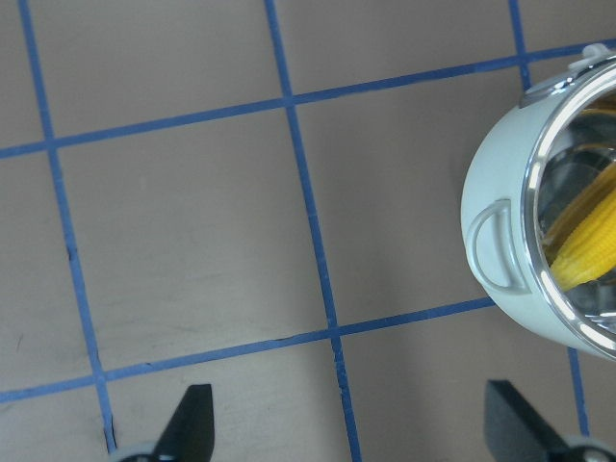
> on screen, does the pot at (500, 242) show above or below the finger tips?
above
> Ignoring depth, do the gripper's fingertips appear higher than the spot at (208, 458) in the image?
yes
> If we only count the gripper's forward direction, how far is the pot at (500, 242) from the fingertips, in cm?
18.7
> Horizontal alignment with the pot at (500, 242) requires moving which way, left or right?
right
